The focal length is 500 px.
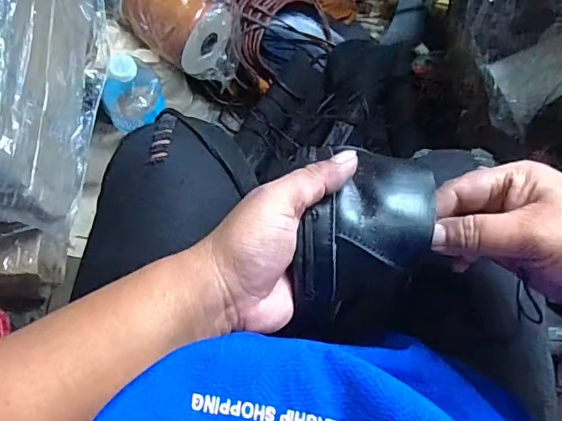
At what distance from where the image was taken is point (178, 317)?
26.0 cm

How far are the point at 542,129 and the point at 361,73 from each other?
0.321m

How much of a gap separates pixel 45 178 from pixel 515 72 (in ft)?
1.635

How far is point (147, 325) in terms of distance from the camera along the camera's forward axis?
25.3cm

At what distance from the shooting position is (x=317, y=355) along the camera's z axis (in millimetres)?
229

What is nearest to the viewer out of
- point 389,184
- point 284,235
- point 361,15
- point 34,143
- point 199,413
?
point 199,413

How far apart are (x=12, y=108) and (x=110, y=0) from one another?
0.392 meters

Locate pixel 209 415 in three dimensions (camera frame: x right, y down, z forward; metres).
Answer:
(-0.030, 0.085, 0.210)

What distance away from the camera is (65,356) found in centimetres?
23.9

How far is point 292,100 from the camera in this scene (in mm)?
795

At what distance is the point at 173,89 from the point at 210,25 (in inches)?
6.34

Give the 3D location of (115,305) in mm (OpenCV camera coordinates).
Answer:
(-86, 49, 257)

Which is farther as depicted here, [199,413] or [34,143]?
[34,143]

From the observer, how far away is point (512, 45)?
0.541 meters

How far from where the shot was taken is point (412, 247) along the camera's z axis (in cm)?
29.9

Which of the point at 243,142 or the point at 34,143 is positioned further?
the point at 243,142

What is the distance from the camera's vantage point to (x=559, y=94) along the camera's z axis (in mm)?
506

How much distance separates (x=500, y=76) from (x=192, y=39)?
1.292ft

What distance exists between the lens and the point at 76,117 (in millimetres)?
565

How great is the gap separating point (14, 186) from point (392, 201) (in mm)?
342

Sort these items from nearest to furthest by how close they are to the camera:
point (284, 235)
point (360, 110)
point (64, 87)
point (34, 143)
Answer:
point (284, 235), point (34, 143), point (64, 87), point (360, 110)

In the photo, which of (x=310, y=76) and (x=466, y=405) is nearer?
(x=466, y=405)

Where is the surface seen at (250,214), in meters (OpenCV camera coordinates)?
(-0.017, 0.002, 0.274)
